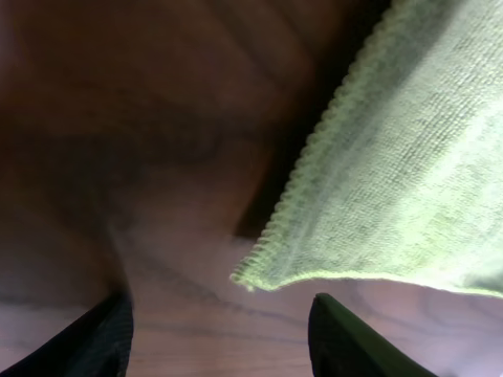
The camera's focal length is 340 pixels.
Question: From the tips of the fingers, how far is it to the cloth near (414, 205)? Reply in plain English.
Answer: From the end effector fingertips to the cloth near (414, 205) it is 9.3 centimetres.

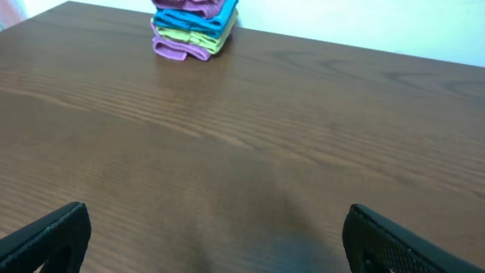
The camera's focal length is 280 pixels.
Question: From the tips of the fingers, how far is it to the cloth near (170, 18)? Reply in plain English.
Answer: From the end effector fingertips to the cloth near (170, 18) it is 41.4 centimetres.

